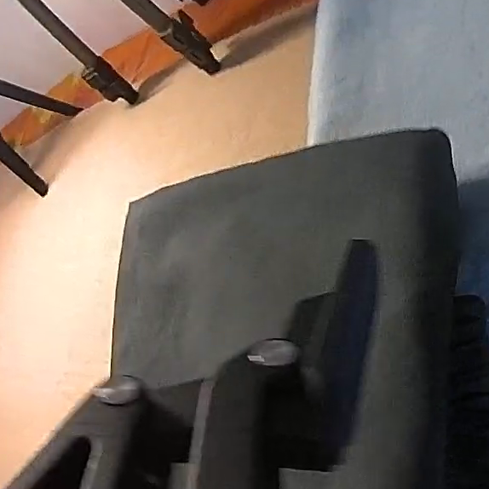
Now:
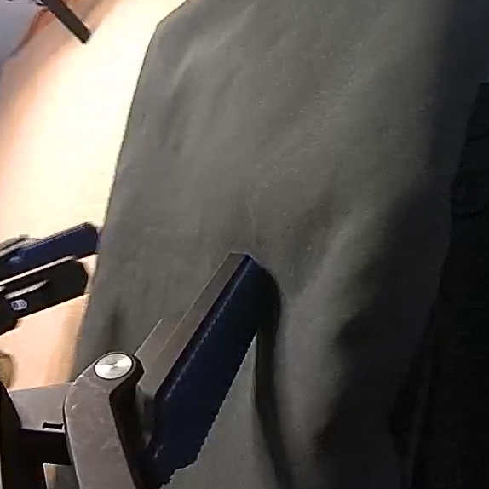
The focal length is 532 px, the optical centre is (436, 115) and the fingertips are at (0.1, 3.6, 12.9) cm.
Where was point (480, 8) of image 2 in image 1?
[441, 236]
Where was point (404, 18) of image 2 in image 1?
[379, 250]
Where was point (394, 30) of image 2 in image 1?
[372, 260]
